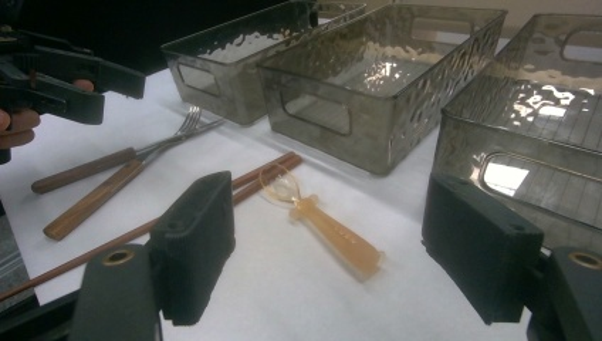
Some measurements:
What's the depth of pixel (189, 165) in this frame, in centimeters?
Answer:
31.7cm
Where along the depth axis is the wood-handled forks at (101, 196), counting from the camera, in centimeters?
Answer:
28.4cm
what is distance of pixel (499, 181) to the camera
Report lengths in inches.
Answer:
7.6in
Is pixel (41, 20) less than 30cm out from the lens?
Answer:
no
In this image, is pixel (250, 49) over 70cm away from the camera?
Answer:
no
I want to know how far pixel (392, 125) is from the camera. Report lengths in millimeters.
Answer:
239mm
